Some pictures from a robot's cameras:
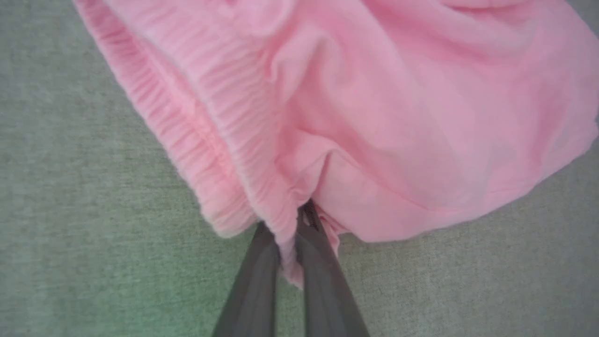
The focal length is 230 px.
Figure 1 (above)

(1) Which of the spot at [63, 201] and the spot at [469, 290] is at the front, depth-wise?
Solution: the spot at [63, 201]
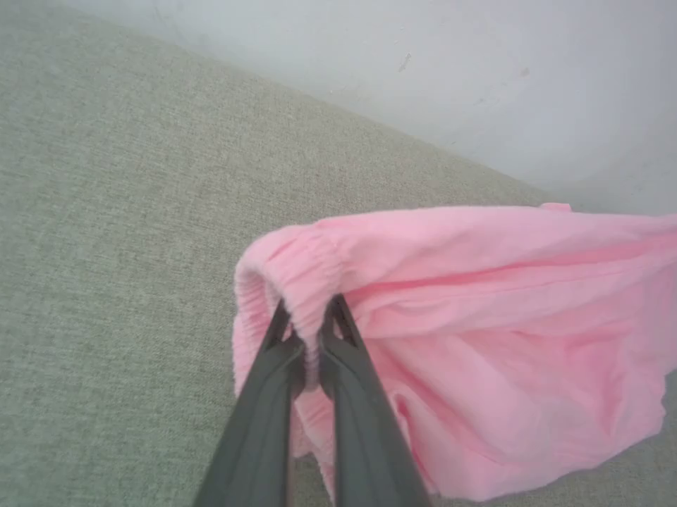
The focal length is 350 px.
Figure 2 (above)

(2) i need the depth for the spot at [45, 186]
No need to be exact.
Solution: 0.15 m
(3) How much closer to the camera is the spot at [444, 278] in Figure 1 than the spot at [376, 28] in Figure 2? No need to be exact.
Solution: 0.22 m
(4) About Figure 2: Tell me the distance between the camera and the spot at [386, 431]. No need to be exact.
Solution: 0.06 m
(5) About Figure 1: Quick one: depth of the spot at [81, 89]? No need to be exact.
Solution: 0.09 m
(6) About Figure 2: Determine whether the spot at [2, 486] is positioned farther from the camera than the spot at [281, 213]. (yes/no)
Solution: no
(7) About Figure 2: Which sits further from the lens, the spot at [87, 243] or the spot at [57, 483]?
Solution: the spot at [87, 243]
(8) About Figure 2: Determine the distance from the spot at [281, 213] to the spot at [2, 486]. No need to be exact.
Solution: 0.15 m
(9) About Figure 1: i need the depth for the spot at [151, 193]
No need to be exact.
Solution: 0.09 m
